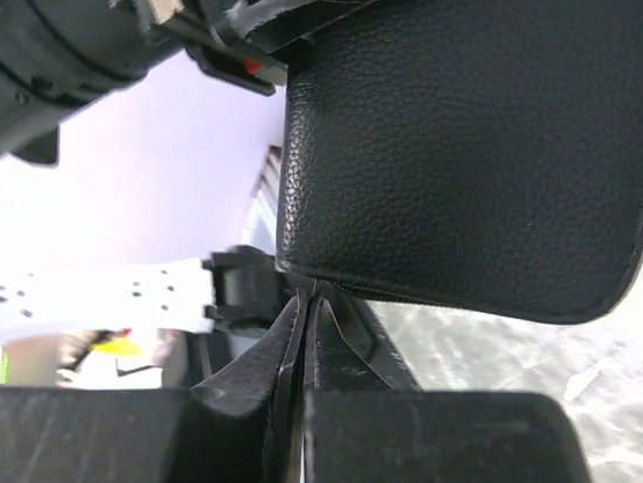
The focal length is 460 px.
Query: Quick one: depth of the spot at pixel <290, 134>?
A: 5 inches
B: 8 inches
C: 13 inches
Result: A
Query: Which is the more distant of the spot at pixel <296, 146> and the spot at pixel <127, 418>?
A: the spot at pixel <296, 146>
B: the spot at pixel <127, 418>
Result: A
Query: Could you estimate how far the spot at pixel <476, 261> is from the camera?
A: 17 inches
B: 9 inches
C: 5 inches
Result: C
Query: quick check: the spot at pixel <475, 37> or the spot at pixel <318, 426> closer to cam?
A: the spot at pixel <318, 426>
B: the spot at pixel <475, 37>
Result: A
Query: Could you work out the distance between the spot at pixel <475, 37> and the spot at pixel <476, 261>?
A: 2 inches
B: 4 inches
Result: A
Query: what is distance between the spot at pixel <296, 146> and the spot at pixel <360, 94>
A: 2 inches
B: 1 inch
Result: B
